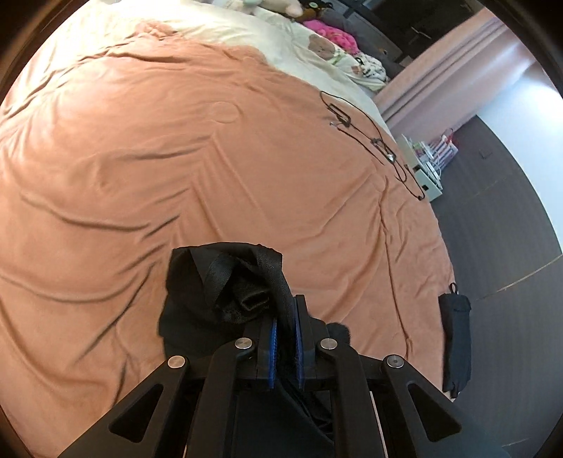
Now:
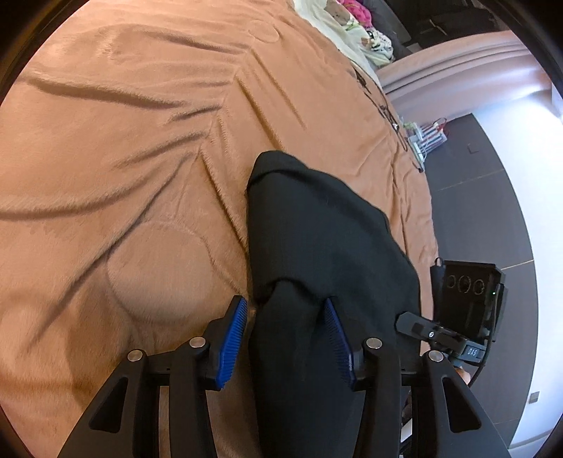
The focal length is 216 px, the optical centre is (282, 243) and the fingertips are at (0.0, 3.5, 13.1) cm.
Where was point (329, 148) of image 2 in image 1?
[282, 220]
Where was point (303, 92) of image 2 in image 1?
[259, 169]
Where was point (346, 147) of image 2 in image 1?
[308, 209]
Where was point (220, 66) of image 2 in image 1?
[178, 177]
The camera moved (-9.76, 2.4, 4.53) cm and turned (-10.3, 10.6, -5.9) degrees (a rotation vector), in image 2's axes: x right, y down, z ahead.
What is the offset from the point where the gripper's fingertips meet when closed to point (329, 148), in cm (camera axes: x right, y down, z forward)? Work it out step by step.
In image 1: (282, 220)
Lens distortion: small
With the camera's turn undone = (282, 220) rotated by (10.3, -10.6, 5.9) degrees = (245, 177)
Shift in x = 245 − 329 = -84 px
Pixels from centre = 245 − 282 = -37 px
Depth = (focal length × move right − pixels from centre × move ahead) ÷ shift = (216 × (-9.76) − (-37) × 4.53) ÷ (-84) = (-2108.16 − (-167.61)) ÷ (-84) = -1940.55 ÷ (-84) = 23.1 cm
Right of the camera ≈ 5.5 cm
Down from the camera ≈ -11.1 cm
From the fingertips = (right, down, depth) − fingertips = (5.5, -11.1, 23.1) − (0.0, 3.5, 13.1) = (5.5, -14.6, 10.0) cm
Would the fingertips close on that exact spot? no
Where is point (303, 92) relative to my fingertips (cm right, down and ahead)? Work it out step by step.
In image 1: (259, 169)
Lens distortion: too large to triangulate
Depth by eye ≈ 22.2 cm
Right of the camera ≈ 2.7 cm
Down from the camera ≈ -18.9 cm
From the fingertips = (right, down, depth) − fingertips = (2.7, -18.9, 22.2) − (0.0, 3.5, 13.1) = (2.7, -22.4, 9.1) cm
Would the fingertips close on that exact spot? no
